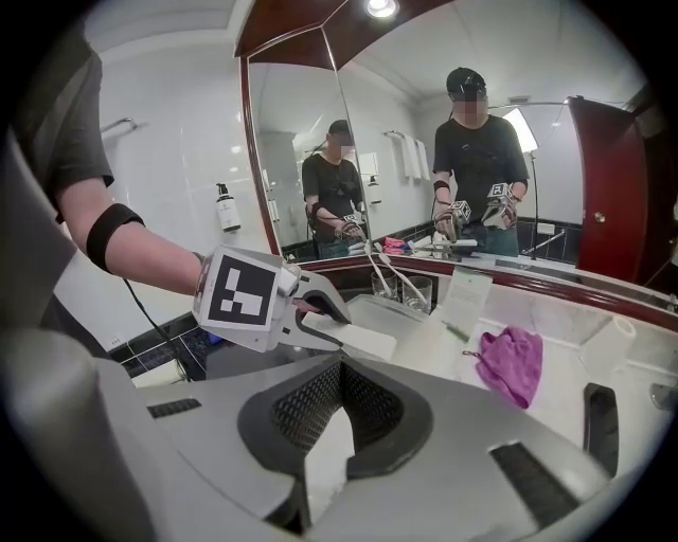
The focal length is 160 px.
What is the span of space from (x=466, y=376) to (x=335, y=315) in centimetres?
26.4

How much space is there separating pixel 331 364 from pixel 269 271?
3.84 inches

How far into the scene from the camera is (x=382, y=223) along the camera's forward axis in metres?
1.023

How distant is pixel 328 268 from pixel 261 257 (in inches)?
18.36

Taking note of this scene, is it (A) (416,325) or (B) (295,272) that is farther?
(A) (416,325)

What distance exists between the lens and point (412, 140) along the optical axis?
999 millimetres

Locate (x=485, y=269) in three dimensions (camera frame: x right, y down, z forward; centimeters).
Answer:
(32.6, -1.3, 28.7)

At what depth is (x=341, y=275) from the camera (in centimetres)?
60.6

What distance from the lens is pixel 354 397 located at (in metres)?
0.081

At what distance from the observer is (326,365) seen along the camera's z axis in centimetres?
8.7

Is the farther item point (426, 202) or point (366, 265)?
point (426, 202)

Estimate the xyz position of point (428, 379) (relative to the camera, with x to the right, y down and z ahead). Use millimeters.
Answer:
(43, 51, 64)

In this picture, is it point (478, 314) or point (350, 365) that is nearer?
point (350, 365)

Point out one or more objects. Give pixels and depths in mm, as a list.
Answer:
- tray (397, 312): 371 mm

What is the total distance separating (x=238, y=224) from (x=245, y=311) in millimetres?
487

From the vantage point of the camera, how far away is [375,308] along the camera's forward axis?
410 mm

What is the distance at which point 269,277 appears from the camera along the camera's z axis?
14.0 centimetres

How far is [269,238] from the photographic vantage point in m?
0.591
